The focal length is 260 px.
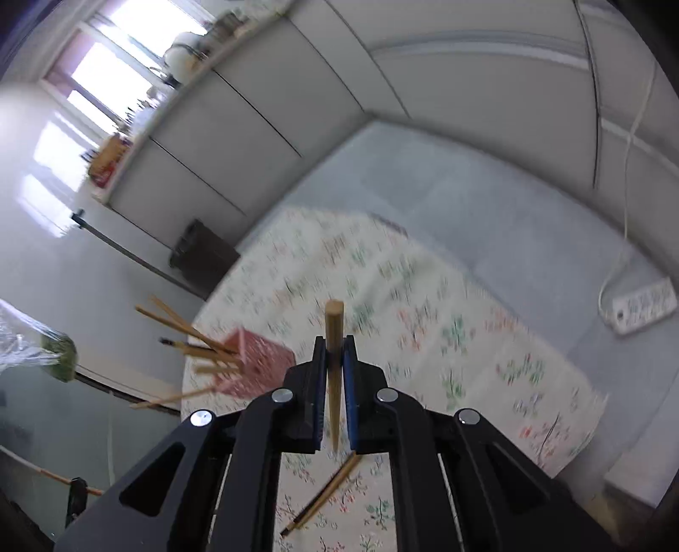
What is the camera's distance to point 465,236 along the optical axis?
60.3 cm

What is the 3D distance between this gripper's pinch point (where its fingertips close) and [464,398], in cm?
17.9

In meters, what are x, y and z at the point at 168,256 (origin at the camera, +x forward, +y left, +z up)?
(1.140, 0.854, 0.127)

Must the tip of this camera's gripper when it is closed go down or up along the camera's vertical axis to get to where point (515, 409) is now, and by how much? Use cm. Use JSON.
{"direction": "down", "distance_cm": 8.6}

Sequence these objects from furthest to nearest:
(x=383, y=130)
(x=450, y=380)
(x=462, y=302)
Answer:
(x=383, y=130) > (x=462, y=302) > (x=450, y=380)

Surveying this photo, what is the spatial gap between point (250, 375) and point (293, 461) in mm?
140

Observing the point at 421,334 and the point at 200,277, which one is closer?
the point at 421,334

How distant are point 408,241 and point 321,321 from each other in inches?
6.71

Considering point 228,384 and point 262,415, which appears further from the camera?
point 228,384

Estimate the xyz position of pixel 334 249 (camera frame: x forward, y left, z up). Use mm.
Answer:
(440, 1, 54)

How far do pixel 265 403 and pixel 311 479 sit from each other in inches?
11.49

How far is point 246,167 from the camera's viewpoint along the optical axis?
1.119 meters

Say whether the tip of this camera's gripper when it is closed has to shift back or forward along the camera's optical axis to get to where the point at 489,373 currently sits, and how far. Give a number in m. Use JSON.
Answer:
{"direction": "forward", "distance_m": 0.089}

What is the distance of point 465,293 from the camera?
275 millimetres

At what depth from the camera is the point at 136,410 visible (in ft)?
1.448

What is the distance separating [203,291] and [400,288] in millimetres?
1114

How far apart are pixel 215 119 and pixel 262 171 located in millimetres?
360

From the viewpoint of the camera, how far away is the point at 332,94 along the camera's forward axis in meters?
1.028

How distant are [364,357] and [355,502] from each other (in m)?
0.185

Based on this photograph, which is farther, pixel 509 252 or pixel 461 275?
pixel 509 252

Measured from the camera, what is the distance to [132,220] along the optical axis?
3.280 ft

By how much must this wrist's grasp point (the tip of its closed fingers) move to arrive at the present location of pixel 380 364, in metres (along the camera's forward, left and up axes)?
(0.168, -0.052, -0.062)

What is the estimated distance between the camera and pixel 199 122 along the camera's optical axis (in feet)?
2.907

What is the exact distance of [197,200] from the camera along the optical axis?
3.641ft

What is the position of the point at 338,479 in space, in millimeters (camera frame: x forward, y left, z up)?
(246, -3, -237)

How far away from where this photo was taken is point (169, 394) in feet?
1.812

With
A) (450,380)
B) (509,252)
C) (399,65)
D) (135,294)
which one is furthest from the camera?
(135,294)
